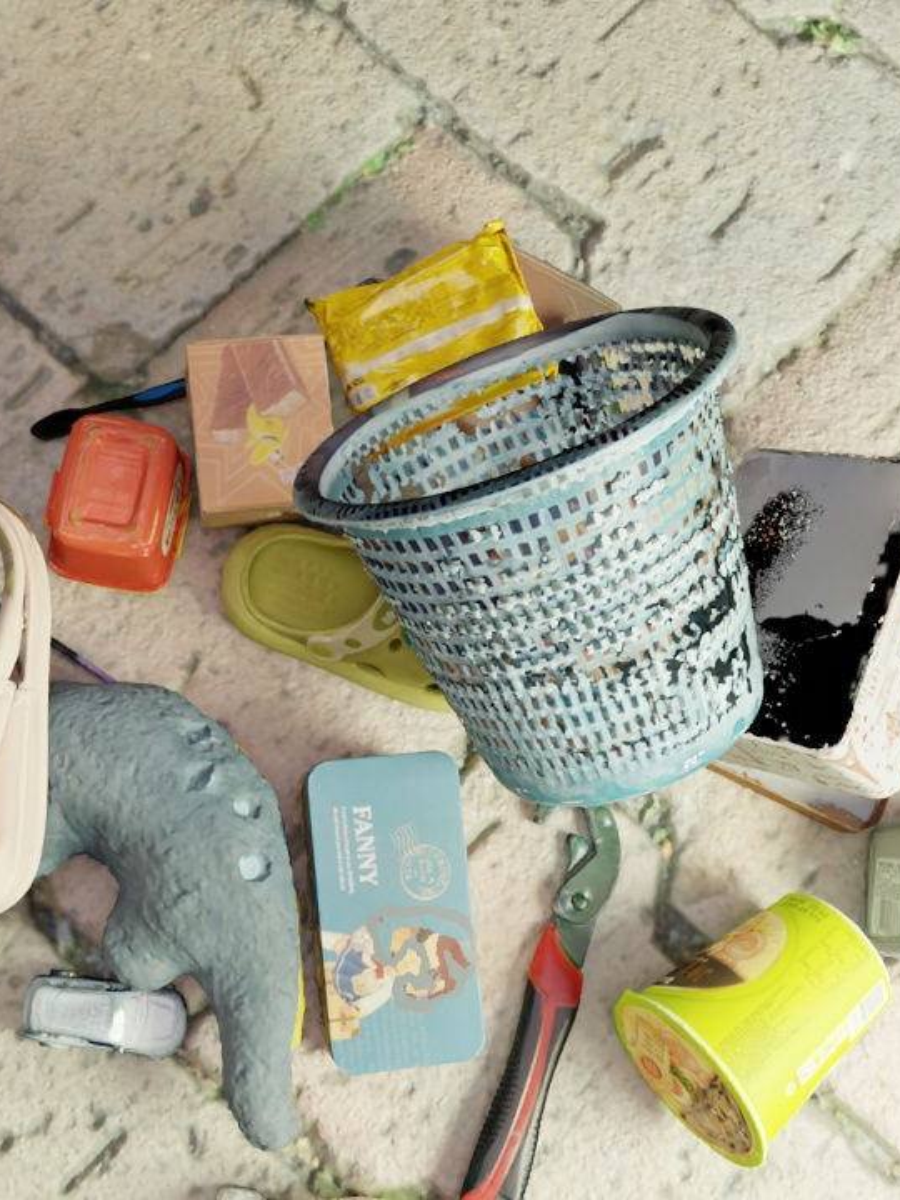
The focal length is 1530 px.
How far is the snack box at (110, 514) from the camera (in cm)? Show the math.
Edge pixels: (116, 415), (116, 589)
Physical size across the view ≈ 10.0 cm
Size in the image = 589 - 415 = 174 px
Depth = focal length * physical size / size in the image = 1530 * 10.0 / 174 = 87.9 cm
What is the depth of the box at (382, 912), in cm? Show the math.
Edge pixels: (373, 756), (406, 1070)
Physical size across the view ≈ 17.4 cm
Size in the image = sqrt((406 - 373)^2 + (1070 - 756)^2) = 316 px
Depth = focal length * physical size / size in the image = 1530 * 17.4 / 316 = 84.2 cm
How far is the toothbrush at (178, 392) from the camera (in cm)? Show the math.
Edge pixels: (31, 427), (294, 371)
Physical size across the view ≈ 16.4 cm
Size in the image = sqrt((294 - 31)^2 + (427 - 371)^2) = 269 px
Depth = focal length * physical size / size in the image = 1530 * 16.4 / 269 = 93.3 cm
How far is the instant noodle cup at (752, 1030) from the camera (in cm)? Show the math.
Edge pixels: (830, 905), (668, 1108)
Physical size across the view ≈ 14.4 cm
Size in the image = sqrt((830 - 668)^2 + (1108 - 905)^2) = 260 px
Depth = focal length * physical size / size in the image = 1530 * 14.4 / 260 = 84.7 cm
